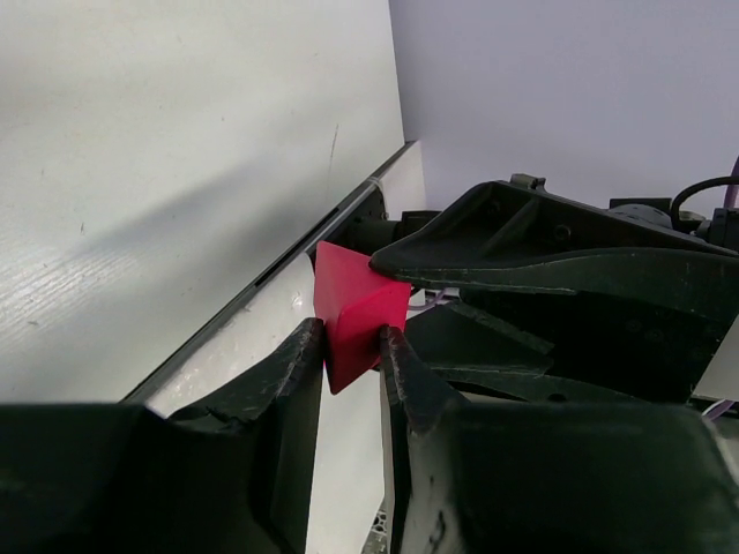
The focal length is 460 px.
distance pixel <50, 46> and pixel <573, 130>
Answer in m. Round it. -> 0.65
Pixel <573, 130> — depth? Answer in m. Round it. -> 0.67
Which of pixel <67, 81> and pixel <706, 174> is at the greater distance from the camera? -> pixel <706, 174>
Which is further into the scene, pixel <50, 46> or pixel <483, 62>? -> pixel <483, 62>
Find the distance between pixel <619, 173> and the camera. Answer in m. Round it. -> 0.68
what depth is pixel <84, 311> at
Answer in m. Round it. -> 0.26
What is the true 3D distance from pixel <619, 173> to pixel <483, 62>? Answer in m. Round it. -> 0.26
